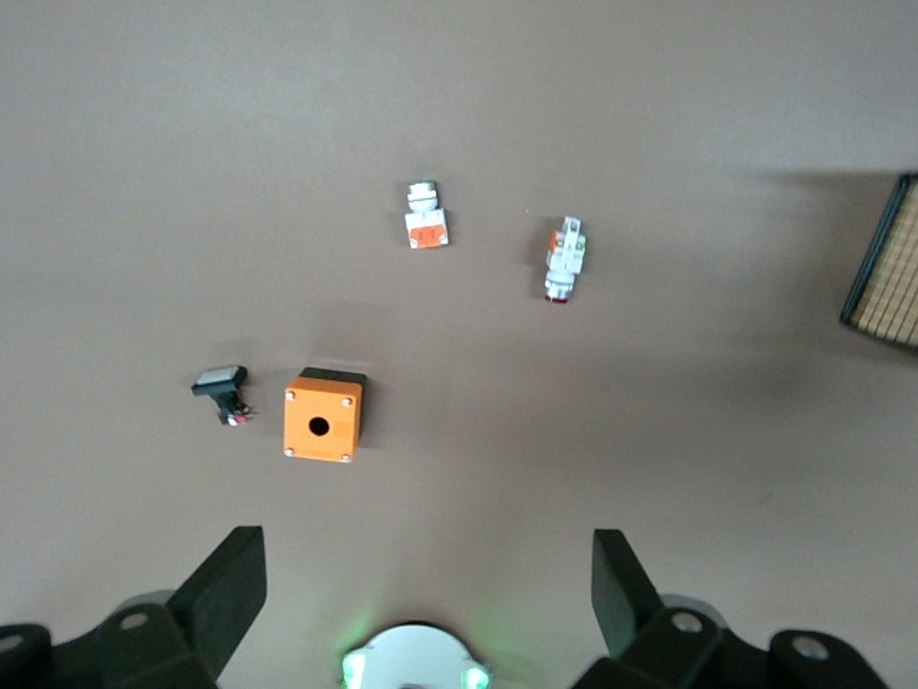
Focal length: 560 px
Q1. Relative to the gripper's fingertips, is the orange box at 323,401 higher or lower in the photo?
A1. higher

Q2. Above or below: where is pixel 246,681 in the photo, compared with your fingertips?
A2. below

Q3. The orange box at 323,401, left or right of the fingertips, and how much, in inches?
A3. left: 5.2 inches

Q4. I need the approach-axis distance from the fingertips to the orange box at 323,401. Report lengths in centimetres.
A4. about 39.5 centimetres

